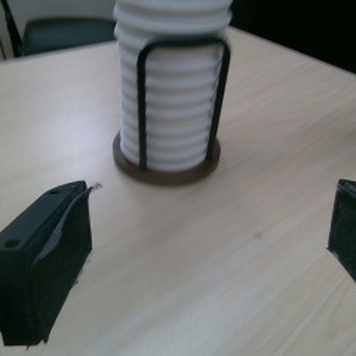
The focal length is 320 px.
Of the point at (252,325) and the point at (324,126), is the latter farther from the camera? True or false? true
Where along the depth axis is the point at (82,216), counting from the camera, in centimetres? 9.2 cm
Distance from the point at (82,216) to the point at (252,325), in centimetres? 15.6 cm
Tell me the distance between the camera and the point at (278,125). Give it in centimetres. 38.8 cm
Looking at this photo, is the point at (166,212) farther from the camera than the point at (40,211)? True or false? true
